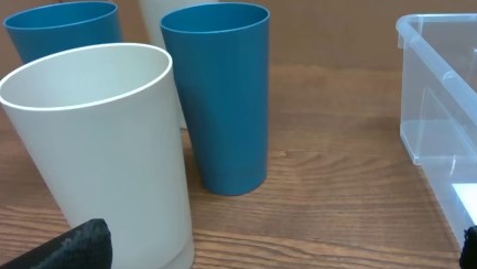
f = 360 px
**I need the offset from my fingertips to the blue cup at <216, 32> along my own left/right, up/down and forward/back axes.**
0.052 m to the left, 0.011 m up and 0.183 m forward.

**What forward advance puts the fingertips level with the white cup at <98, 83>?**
It's 0.155 m.

